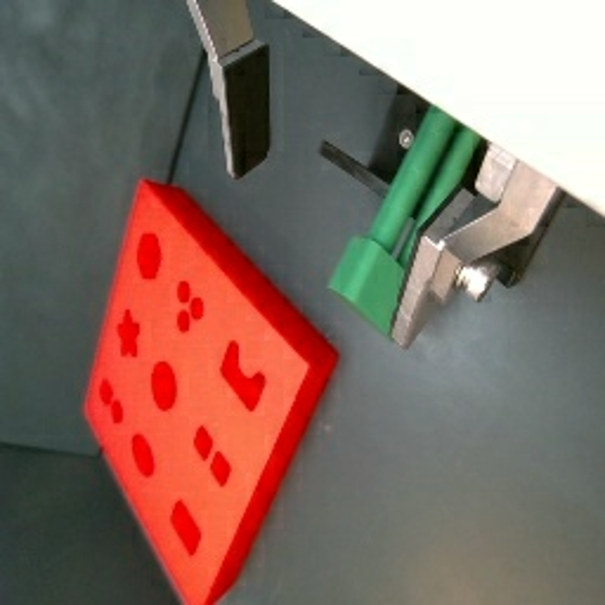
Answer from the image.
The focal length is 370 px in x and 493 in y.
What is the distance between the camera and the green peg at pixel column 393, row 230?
The picture puts the green peg at pixel column 393, row 230 at a depth of 18.6 cm.

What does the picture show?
A metal gripper with a green object by one of its fingers, near a red board with shaped holes on a dark grey surface.

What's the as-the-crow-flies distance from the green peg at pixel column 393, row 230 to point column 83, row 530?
The distance separating the green peg at pixel column 393, row 230 and point column 83, row 530 is roughly 46.7 cm.

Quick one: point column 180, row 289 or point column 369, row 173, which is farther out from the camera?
Between point column 369, row 173 and point column 180, row 289, the one lying at greater depth is point column 180, row 289.

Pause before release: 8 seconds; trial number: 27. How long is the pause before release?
The pause before release is 8 seconds.

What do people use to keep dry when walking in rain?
An umbrella or raincoat

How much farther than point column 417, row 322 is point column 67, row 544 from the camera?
The depth of point column 67, row 544 exceeds that of point column 417, row 322 by 30.7 cm.

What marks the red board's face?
Variously shaped cut-outs, including a star

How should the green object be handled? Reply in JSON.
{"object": "green object", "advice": "Keep a firm, steady grip and avoid knocking it against nearby surfaces."}

